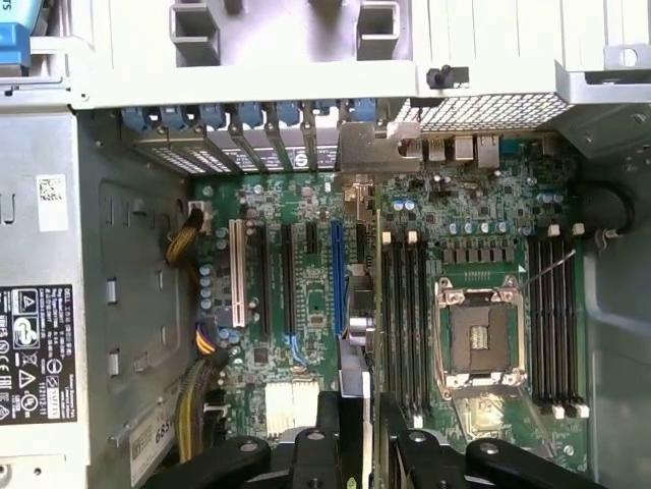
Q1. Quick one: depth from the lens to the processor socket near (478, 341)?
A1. About 332 mm.

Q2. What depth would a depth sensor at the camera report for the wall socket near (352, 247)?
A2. I can't find the wall socket in this picture.

